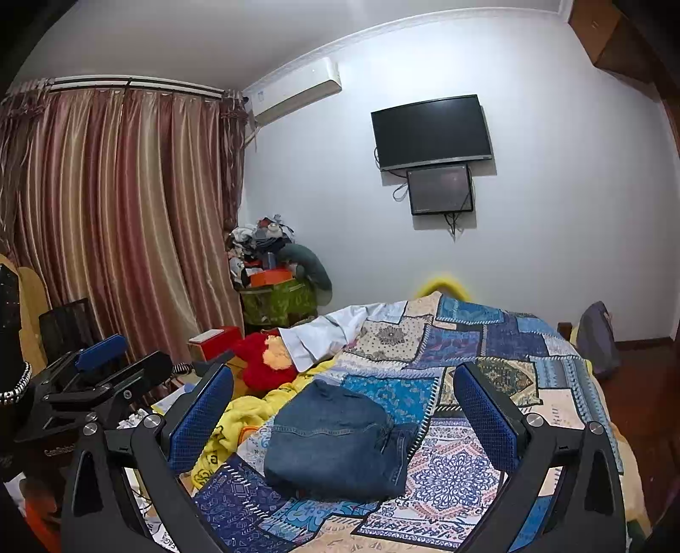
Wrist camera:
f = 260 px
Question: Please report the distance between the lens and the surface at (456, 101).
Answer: 1.219 m

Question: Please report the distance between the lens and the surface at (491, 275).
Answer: 1.490 m

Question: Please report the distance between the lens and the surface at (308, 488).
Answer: 0.342 m

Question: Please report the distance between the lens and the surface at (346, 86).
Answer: 1.574 m

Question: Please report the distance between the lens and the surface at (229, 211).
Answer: 2.113 m

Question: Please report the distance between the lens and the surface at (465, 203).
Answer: 1.389 m

